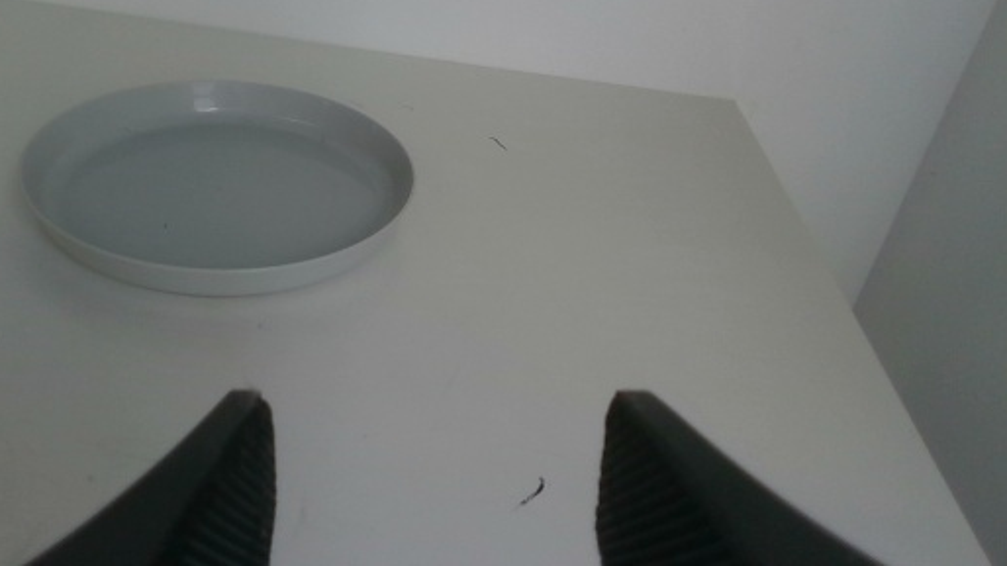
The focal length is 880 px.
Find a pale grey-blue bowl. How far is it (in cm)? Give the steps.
Position in the image: (216, 185)
Endpoints: (22, 188), (412, 188)
Size in the image = 412 - 22 = 390 px
Physical size ≈ 18.2 cm
Distance = focal length × physical size / size in the image = 880 × 18.2 / 390 = 41.1 cm
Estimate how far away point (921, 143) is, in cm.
63.1
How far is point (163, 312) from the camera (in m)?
0.36
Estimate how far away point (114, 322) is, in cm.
35.2
